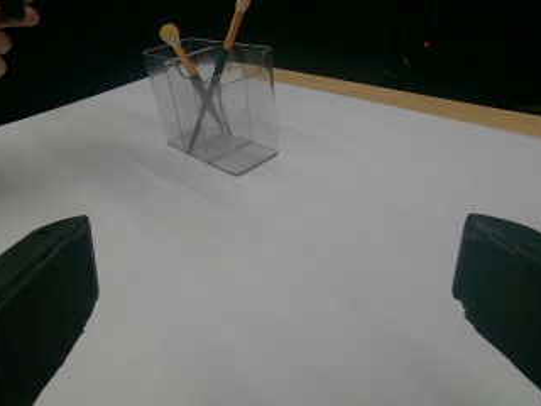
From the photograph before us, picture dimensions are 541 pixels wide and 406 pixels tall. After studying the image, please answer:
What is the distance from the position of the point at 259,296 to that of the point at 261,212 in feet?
0.28

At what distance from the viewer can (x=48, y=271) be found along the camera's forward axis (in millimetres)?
62

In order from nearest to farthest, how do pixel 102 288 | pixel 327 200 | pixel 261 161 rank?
pixel 102 288
pixel 327 200
pixel 261 161

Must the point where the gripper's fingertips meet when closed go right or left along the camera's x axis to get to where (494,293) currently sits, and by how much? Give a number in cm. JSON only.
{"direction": "right", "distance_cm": 4.5}

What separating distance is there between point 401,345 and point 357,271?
0.05 meters

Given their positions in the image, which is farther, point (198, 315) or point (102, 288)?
point (102, 288)

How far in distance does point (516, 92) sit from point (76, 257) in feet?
6.00

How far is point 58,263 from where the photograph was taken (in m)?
0.07

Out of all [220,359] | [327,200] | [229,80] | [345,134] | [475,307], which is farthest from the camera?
[345,134]

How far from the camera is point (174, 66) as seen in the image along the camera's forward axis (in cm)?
32.7

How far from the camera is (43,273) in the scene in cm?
6.0

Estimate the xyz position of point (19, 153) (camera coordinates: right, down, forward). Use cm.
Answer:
(-30.5, -6.1, 42.2)

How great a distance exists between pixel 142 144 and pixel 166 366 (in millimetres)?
289

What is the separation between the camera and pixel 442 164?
33.0 cm

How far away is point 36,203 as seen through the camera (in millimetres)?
329

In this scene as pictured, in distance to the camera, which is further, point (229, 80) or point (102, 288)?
point (229, 80)

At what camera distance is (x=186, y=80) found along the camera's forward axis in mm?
322

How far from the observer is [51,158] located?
1.325ft

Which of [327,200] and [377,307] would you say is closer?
[377,307]

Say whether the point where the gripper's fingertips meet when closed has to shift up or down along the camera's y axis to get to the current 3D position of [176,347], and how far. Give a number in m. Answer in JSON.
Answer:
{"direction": "down", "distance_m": 0.073}

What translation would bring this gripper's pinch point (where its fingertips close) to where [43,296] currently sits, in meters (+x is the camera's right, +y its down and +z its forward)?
(-0.039, 0.010, -0.053)

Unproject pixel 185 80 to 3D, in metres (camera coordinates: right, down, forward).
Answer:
(-0.077, -0.110, 0.323)

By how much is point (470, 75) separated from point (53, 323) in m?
1.87

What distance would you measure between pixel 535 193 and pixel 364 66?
1.61 m

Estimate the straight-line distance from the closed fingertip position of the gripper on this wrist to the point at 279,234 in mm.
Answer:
159

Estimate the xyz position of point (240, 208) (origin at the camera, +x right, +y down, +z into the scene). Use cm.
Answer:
(-2.5, 0.5, 30.0)

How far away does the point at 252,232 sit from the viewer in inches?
10.79
